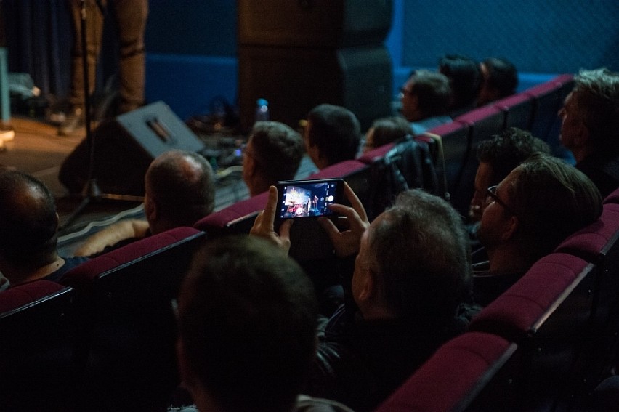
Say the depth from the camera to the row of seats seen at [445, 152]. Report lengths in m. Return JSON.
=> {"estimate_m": 3.2}
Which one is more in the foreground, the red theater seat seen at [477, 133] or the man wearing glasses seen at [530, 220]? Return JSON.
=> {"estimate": "man wearing glasses"}
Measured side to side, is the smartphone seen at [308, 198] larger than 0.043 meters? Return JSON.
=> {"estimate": true}
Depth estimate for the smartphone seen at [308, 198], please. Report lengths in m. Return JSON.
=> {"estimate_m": 2.3}
